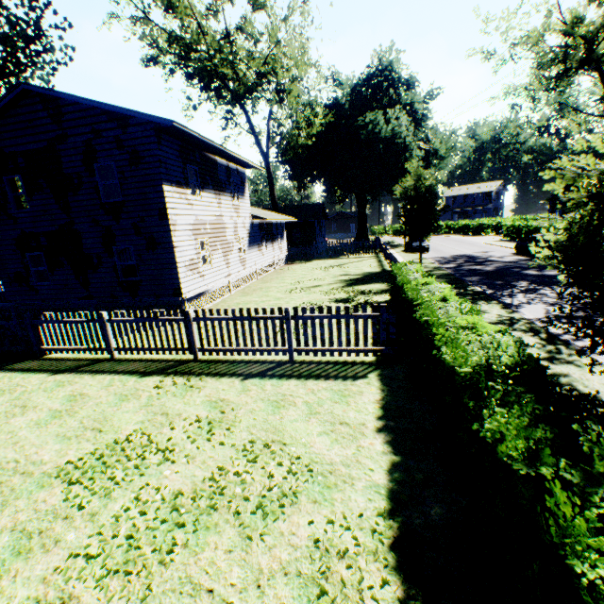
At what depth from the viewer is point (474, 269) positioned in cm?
2091

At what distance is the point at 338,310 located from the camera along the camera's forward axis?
847 cm

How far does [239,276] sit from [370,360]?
13.6 m

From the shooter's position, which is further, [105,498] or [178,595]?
[105,498]

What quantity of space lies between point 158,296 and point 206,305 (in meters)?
3.08

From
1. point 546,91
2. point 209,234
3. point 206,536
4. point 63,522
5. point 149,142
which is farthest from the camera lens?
point 546,91

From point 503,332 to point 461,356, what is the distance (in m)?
1.46

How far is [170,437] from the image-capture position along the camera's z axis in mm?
5891

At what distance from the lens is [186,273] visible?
14070mm

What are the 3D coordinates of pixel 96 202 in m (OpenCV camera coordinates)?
(-9.11, -4.42, 13.41)

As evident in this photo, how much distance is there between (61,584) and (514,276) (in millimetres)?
21219

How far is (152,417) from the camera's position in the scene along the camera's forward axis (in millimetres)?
6711

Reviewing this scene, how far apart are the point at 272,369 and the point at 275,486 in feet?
13.1

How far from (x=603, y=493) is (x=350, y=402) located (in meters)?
4.59

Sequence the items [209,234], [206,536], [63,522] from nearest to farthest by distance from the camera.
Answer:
1. [206,536]
2. [63,522]
3. [209,234]

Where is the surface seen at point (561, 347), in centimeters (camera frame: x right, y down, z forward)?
(704, 124, 821)

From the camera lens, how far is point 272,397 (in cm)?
711

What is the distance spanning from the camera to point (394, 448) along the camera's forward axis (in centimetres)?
524

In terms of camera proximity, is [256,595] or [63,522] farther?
[63,522]

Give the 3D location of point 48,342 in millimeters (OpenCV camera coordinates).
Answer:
(-9053, 1433, 10789)

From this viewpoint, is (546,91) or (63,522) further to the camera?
(546,91)

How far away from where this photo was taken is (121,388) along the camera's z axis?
8148mm

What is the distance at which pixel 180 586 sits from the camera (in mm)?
3439
